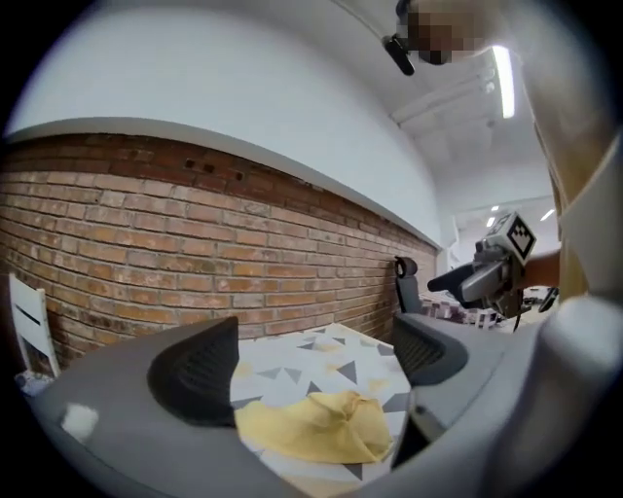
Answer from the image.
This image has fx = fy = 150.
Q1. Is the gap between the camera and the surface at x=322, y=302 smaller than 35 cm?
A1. no

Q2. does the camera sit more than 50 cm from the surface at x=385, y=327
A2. yes

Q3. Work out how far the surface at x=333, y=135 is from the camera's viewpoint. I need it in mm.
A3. 607 mm

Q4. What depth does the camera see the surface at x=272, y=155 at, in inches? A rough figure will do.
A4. 18 in

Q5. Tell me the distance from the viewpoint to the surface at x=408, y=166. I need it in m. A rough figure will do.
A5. 1.22 m

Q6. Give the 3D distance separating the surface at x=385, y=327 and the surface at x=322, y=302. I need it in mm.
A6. 733 mm

